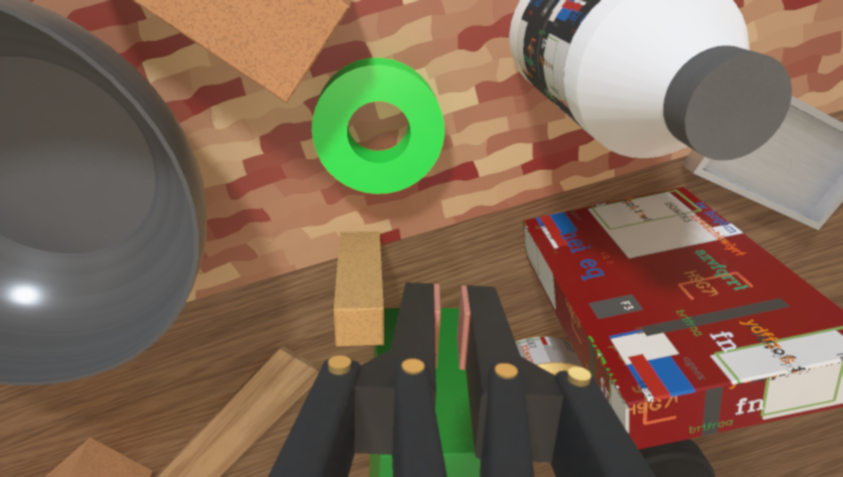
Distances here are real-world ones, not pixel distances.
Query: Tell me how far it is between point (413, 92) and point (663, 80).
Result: Approx. 130 millimeters
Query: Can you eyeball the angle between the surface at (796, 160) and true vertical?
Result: Approx. 90°
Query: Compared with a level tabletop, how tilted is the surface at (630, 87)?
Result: Approx. 59°
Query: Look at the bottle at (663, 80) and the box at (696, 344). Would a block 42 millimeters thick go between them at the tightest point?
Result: Yes
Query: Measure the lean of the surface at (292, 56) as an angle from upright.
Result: Approx. 90°
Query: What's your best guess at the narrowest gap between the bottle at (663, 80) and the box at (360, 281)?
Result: Approx. 117 millimeters
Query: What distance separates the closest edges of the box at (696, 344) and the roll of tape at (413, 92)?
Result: Approx. 71 millimeters
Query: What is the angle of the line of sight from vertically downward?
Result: Approx. 29°
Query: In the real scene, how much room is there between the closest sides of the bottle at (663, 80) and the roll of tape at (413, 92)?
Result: Approx. 44 millimeters
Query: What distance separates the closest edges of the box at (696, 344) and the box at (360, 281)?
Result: Approx. 85 millimeters
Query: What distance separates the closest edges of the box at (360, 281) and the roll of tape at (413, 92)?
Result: Approx. 32 millimeters
